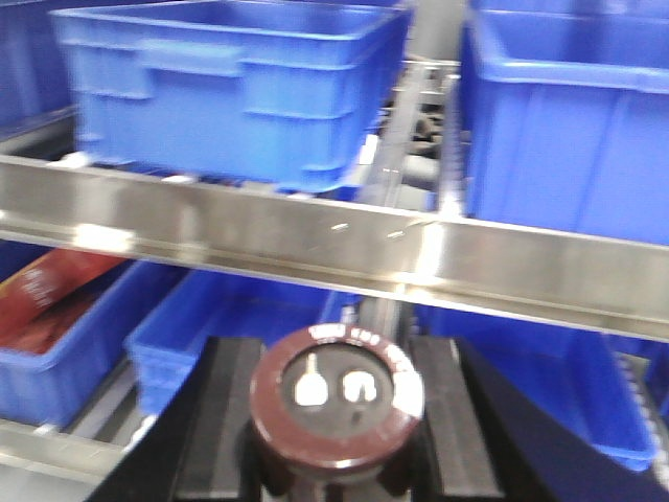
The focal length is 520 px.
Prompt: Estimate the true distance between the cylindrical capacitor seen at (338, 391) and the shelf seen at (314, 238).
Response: Just about 44.4 cm.

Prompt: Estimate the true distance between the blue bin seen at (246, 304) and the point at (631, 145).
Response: Just about 92.3 cm.

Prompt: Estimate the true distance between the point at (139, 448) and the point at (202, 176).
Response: Just about 55.0 cm.

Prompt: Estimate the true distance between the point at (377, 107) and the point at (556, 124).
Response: Just about 35.2 cm.

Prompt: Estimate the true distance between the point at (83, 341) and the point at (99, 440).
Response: Just about 17.5 cm.

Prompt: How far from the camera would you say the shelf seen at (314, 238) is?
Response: I'd say 53.8 cm.

